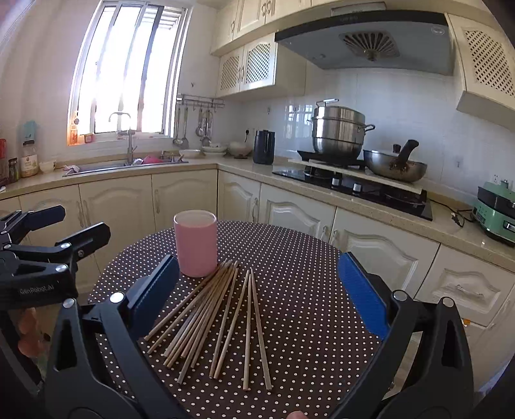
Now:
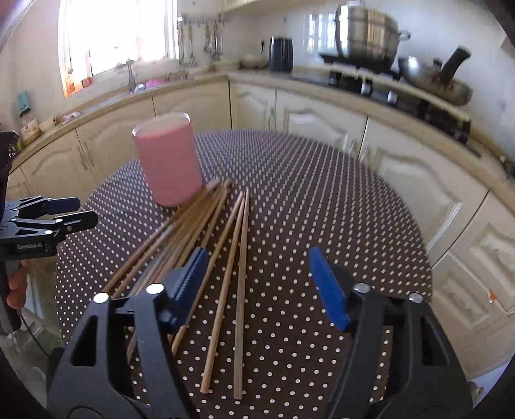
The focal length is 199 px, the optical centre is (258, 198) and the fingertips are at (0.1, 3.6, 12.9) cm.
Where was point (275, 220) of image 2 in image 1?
[273, 287]
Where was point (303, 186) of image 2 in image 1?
[290, 264]
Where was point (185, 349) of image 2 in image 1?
[227, 365]
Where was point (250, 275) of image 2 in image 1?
[263, 319]
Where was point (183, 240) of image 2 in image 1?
[213, 300]
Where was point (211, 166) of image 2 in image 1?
[219, 251]
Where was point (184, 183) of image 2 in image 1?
[207, 262]
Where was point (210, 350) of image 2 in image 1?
[246, 364]
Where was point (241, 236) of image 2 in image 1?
[253, 297]
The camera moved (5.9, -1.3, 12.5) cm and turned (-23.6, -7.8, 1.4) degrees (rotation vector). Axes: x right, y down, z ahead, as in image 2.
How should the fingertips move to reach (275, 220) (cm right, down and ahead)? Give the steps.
Same point in image 1: (273, 287)
Lens distortion: small
Without the rotation = (273, 287) rotated by (23.6, 7.8, -1.4) degrees = (300, 200)
Disparity in x = 300 - 275 = 25 px
Pixels from centre = 300 - 258 = 42 px
Depth = (focal length * move right - pixels from centre * move ahead) / disparity = (199 * 5.9 - 42 * 12.5) / 25 = (1174.1 - 525) / 25 = 649.1 / 25 = 26.0 cm
Right of the camera = (x - centre x) * depth / focal length = (275 - 258) * 26.0 / 199 = 2.2 cm
Down from the camera = (y - centre y) * depth / focal length = (220 - 198) * 26.0 / 199 = 2.9 cm
From the fingertips = (right, down, depth) - fingertips = (2.2, 2.9, 26.0) - (0.1, 3.6, 12.9) = (2.1, -0.7, 13.1) cm
Would closing now pinch that exact spot? no
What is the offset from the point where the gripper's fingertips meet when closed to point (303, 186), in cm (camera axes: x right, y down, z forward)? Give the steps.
Same point in image 1: (290, 264)
Lens distortion: too large to triangulate
Depth by eye: about 30.1 cm
Right of the camera = (x - centre x) * depth / focal length = (303 - 258) * 30.1 / 199 = 6.8 cm
Down from the camera = (y - centre y) * depth / focal length = (186 - 198) * 30.1 / 199 = -1.8 cm
From the fingertips = (right, down, depth) - fingertips = (6.8, -1.8, 30.1) - (0.1, 3.6, 12.9) = (6.7, -5.4, 17.2) cm
Would closing now pinch that exact spot? no
